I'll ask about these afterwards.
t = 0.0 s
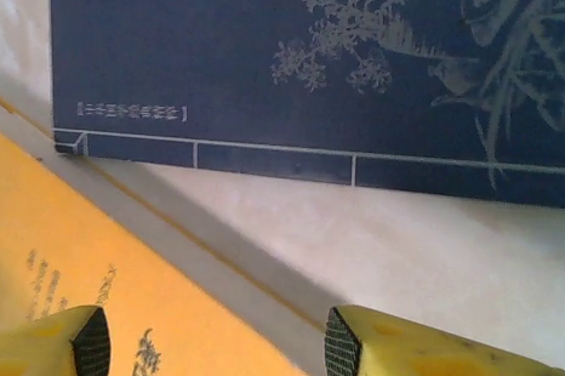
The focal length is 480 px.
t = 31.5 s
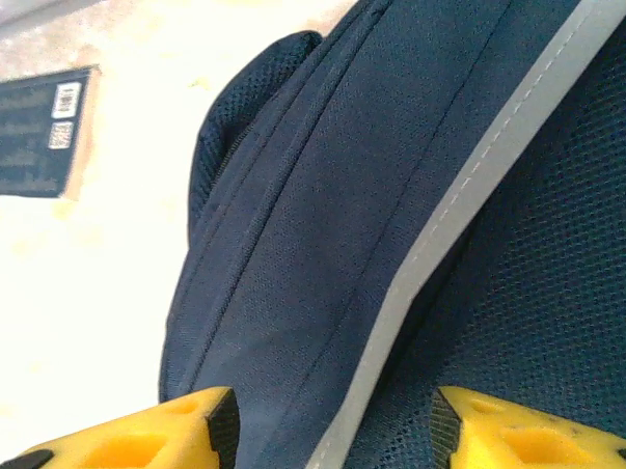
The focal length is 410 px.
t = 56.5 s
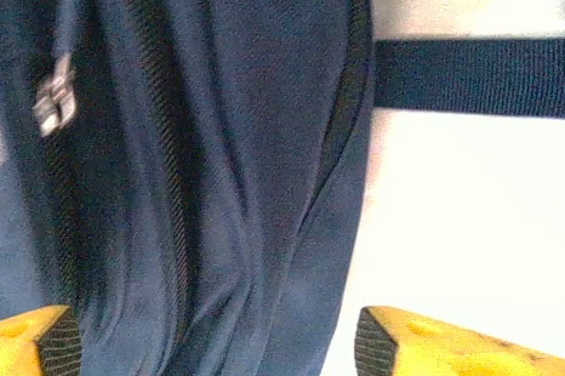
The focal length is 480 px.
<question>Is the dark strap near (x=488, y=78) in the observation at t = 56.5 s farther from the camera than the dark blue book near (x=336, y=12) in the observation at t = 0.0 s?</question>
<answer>Yes.</answer>
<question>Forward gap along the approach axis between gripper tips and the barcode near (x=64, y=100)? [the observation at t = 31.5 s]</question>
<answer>0.340 m.</answer>
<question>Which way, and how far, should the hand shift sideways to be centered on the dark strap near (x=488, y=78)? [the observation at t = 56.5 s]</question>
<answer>Right: 0.086 m.</answer>
